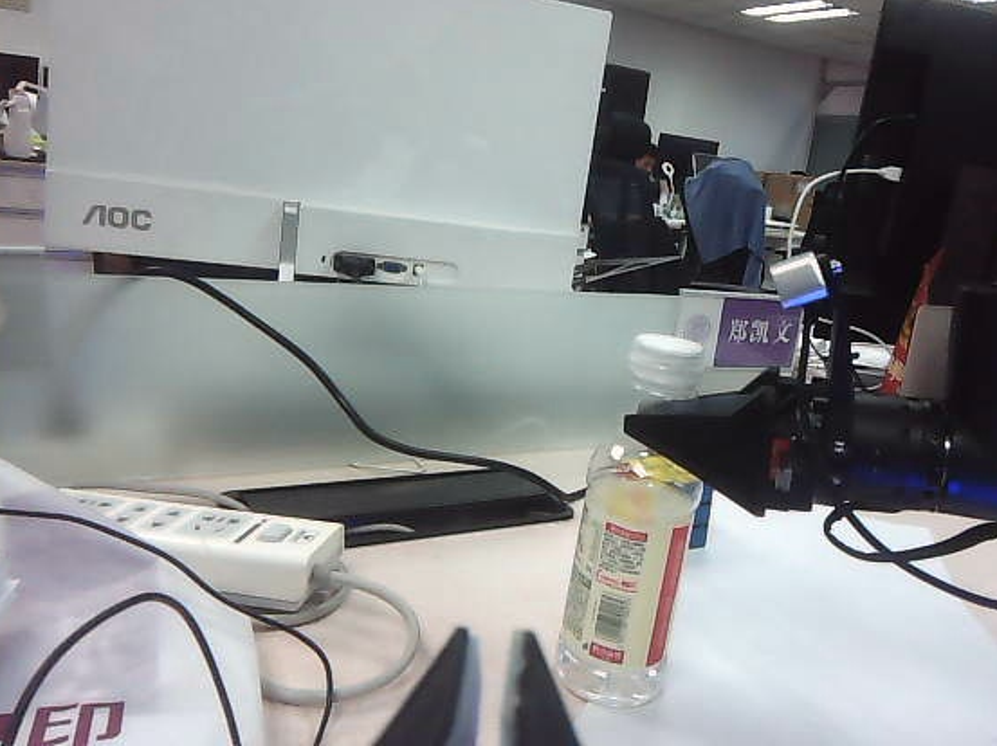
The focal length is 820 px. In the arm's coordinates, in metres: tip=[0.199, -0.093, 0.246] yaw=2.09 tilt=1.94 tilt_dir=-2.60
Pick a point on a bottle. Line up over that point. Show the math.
Bottle: pixel (640, 501)
Where the gripper would land: below the picture
Error right in the picture ≈ 0.051 m
Error up in the picture ≈ 0.325 m
Picture right, in the arm's axes = (cos(yaw), sin(yaw)) = (cos(2.09), sin(2.09)) = (-0.496, 0.868)
Picture up, in the arm's axes = (-sin(yaw), cos(yaw)) = (-0.868, -0.496)
Move = error right × picture right + error up × picture up = 0.051 × (-0.496, 0.868) + 0.325 × (-0.868, -0.496) = (-0.307, -0.117) m
Goal = tip + move = (0.199, -0.093) + (-0.307, -0.117) = (-0.108, -0.210) m
Length of the move = √((-0.307)² + (-0.117)²) = 0.329 m
Lined up before the move (within 0.02 m)? 0.329 ≥ 0.02, so no
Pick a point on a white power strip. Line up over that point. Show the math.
White power strip: pixel (256, 557)
Where the gripper would land: below the picture
Error right in the picture ≈ -0.167 m
Error up in the picture ≈ 0.367 m
Picture right, in the arm's axes = (cos(yaw), sin(yaw)) = (cos(2.09), sin(2.09)) = (-0.496, 0.868)
Picture up, in the arm's axes = (-sin(yaw), cos(yaw)) = (-0.868, -0.496)
Move = error right × picture right + error up × picture up = -0.167 × (-0.496, 0.868) + 0.367 × (-0.868, -0.496) = (-0.236, -0.327) m
Goal = tip + move = (0.199, -0.093) + (-0.236, -0.327) = (-0.037, -0.420) m
Length of the move = √((-0.236)² + (-0.327)²) = 0.403 m
Lined up before the move (within 0.02 m)? 0.403 ≥ 0.02, so no
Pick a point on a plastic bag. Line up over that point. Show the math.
Plastic bag: pixel (132, 683)
Where the gripper would land: below the picture
Error right in the picture ≈ -0.181 m
Error up in the picture ≈ 0.259 m
Picture right, in the arm's axes = (cos(yaw), sin(yaw)) = (cos(2.09), sin(2.09)) = (-0.496, 0.868)
Picture up, in the arm's axes = (-sin(yaw), cos(yaw)) = (-0.868, -0.496)
Move = error right × picture right + error up × picture up = -0.181 × (-0.496, 0.868) + 0.259 × (-0.868, -0.496) = (-0.135, -0.286) m
Goal = tip + move = (0.199, -0.093) + (-0.135, -0.286) = (0.064, -0.379) m
Length of the move = √((-0.135)² + (-0.286)²) = 0.316 m
Lined up before the move (within 0.02 m)? 0.316 ≥ 0.02, so no
